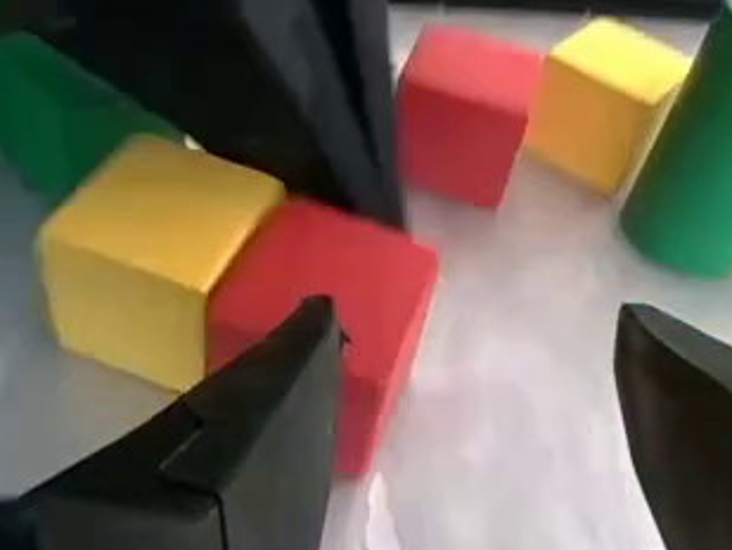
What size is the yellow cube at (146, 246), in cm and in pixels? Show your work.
True size ≈ 4.1 cm
Opposite edges: (94, 360), (193, 147)
Apparent size = √((193 − 94)² + (360 − 147)²) = 235 px
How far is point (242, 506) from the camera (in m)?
0.063
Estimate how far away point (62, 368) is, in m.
0.134
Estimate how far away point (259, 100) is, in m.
0.127
